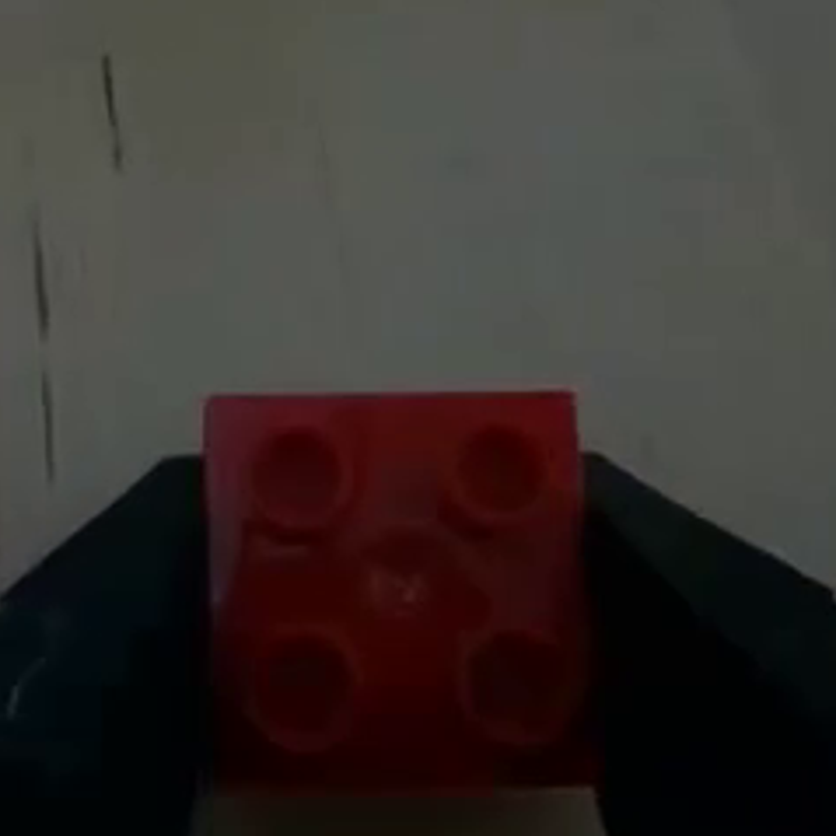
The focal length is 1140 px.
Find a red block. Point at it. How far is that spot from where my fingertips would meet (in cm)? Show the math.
Where the fingertips would meet: at (392, 505), depth ≈ 10.9 cm
Red block: at (397, 589), depth ≈ 8.8 cm
Ahead = object depth − fingertip depth = 8.8 − 10.9 = -2.1 cm
Right of the fingertips ≈ -0.2 cm
Down from the fingertips ≈ 0.3 cm
Total distance = √(ahead² + right² + down²) = √((-2.1)² + (-0.2)² + 0.3²) = 2.1 cm
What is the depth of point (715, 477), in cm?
11.0
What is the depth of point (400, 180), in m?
0.12
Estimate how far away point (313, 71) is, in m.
0.12
